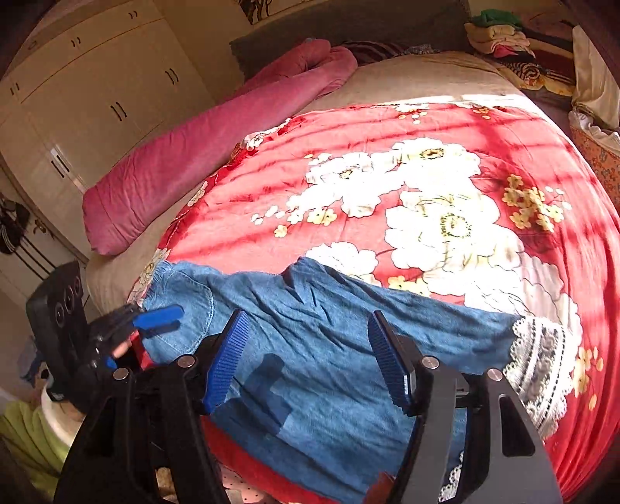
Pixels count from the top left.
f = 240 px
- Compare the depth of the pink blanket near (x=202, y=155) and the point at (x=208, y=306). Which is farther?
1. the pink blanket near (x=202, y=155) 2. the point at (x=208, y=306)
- 1.
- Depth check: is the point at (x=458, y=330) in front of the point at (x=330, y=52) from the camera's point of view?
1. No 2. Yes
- 2.
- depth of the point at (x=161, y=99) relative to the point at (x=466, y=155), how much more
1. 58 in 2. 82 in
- 1.
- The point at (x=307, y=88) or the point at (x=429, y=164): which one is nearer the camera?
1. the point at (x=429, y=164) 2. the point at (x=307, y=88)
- 1.
